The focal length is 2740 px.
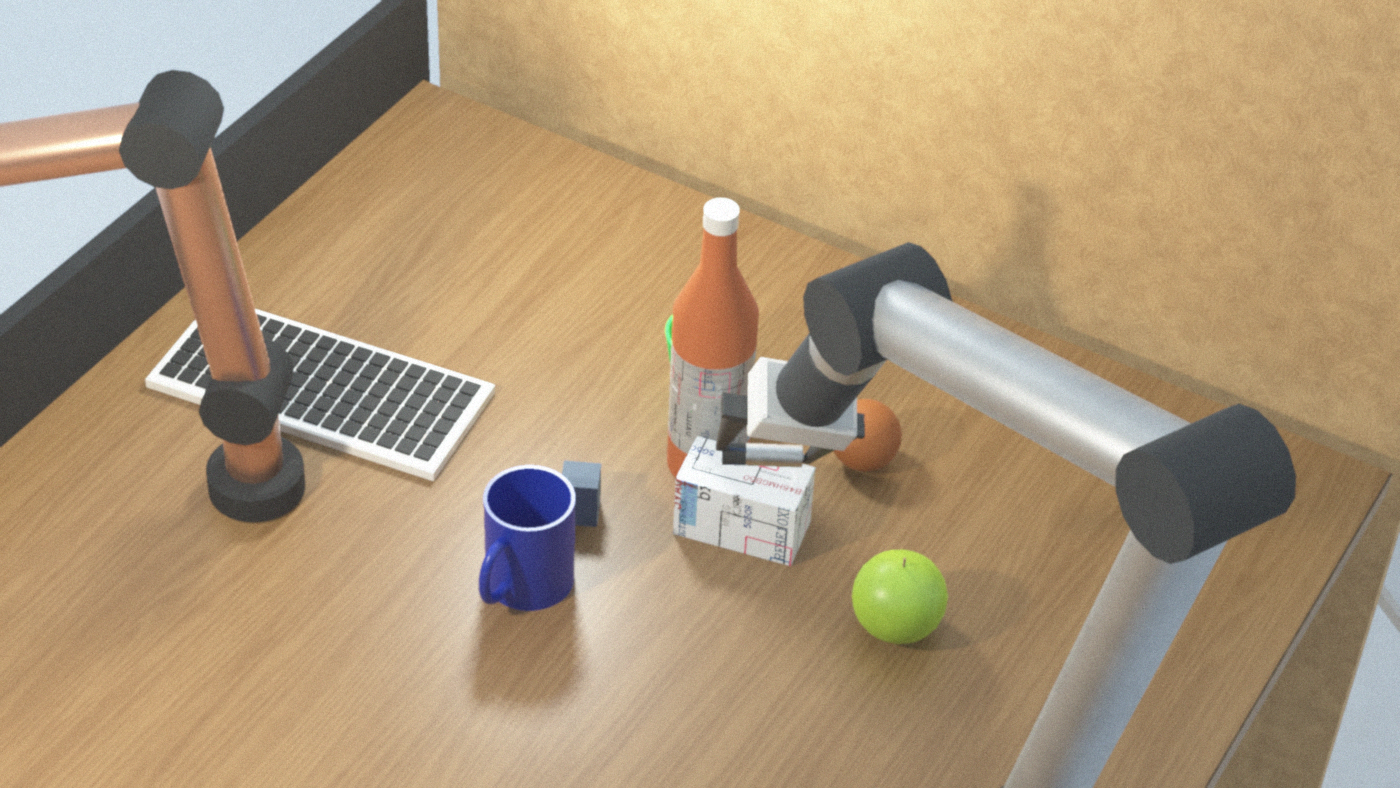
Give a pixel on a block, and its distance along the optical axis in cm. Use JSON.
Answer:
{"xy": [585, 490], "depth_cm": 244.4}

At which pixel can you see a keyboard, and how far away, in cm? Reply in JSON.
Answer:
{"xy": [350, 396], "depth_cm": 256.3}

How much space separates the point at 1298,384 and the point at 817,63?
565 millimetres

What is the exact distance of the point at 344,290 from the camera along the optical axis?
8.848 ft

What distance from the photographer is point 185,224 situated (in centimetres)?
225.0

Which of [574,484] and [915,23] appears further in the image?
[915,23]

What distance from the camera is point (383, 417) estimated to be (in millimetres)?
2544

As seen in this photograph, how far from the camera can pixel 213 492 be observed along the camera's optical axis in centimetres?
245.5

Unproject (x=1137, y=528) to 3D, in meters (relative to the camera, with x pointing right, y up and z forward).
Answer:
(0.271, -0.083, 1.696)

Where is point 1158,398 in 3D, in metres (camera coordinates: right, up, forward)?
(0.439, -0.004, 2.627)

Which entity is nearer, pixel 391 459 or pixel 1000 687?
pixel 1000 687

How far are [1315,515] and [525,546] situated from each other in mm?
737

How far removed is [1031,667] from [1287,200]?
1.657ft

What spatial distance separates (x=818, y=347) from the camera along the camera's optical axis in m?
2.005

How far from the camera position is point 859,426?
216.5cm

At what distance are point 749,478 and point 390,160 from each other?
0.641 metres

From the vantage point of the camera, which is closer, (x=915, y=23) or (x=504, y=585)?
(x=504, y=585)

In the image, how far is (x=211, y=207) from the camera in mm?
2249

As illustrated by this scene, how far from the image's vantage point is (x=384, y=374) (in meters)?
2.586
